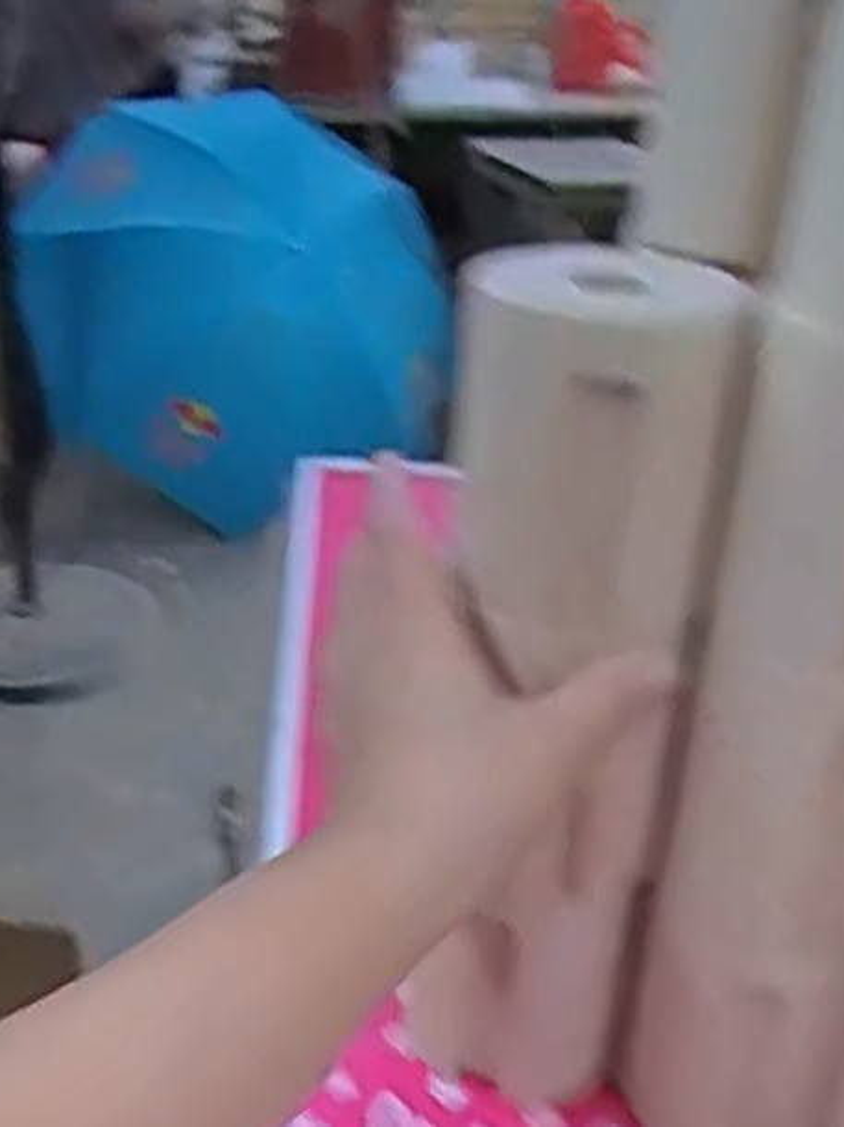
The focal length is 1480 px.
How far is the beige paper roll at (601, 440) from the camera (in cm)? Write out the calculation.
Opposite edges: (572, 243), (541, 690)
True size ≈ 14.1 cm
Size in pixels = sqrt((572 - 541)^2 + (690 - 243)^2) = 448 px
Depth = focal length * true size / size in pixels = 1480 * 14.1 / 448 = 46.6 cm
